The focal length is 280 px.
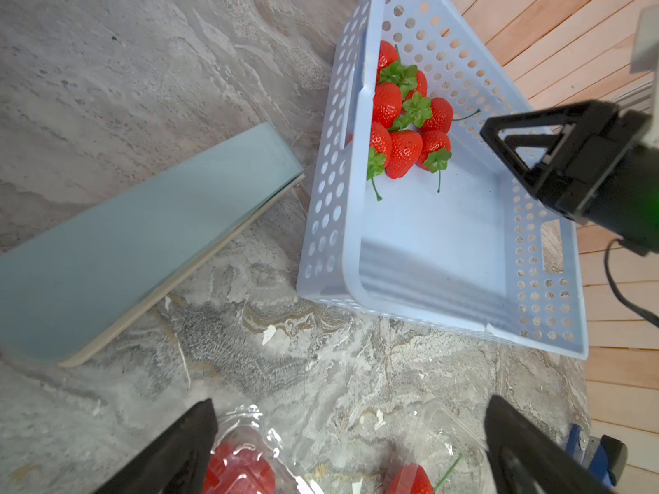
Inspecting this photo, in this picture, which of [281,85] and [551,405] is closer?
[281,85]

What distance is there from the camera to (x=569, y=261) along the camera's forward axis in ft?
1.011

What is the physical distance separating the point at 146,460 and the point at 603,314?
76.7 centimetres

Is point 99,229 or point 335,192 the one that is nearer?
point 99,229

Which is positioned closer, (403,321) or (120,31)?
(120,31)

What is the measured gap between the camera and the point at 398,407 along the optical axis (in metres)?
0.234

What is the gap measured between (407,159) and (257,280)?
0.541 feet

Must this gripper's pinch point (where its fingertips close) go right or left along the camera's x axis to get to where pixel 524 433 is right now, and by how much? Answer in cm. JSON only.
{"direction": "right", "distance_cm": 4.5}

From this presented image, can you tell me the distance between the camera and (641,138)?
0.157m

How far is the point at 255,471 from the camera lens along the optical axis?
0.448 feet

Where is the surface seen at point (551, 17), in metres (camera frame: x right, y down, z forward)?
(0.326, -0.315, 0.389)

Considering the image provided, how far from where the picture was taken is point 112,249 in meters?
0.102

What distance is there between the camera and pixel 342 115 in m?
0.199

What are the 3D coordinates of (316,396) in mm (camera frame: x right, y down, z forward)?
(-9, 100, 196)

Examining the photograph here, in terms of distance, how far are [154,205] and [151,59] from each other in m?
0.119

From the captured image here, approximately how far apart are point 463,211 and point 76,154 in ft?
1.143

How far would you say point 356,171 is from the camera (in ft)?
0.463

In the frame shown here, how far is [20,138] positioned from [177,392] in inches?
5.45

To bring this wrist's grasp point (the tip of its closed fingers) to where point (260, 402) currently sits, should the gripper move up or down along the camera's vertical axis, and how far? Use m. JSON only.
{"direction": "down", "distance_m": 0.040}

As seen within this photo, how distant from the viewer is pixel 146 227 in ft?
0.360

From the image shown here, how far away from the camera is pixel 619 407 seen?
19.40 inches

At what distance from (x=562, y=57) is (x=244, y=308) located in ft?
2.031

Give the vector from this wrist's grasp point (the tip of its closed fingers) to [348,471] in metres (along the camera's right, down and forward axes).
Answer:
(0.007, 0.102, 0.105)

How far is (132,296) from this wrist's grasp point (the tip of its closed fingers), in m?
0.084

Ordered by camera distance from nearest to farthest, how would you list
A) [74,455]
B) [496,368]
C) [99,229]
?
[99,229]
[74,455]
[496,368]

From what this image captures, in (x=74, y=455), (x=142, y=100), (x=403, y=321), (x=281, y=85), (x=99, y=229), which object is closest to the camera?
(x=99, y=229)

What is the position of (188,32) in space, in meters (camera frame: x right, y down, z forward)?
(-0.093, -0.133, 0.194)
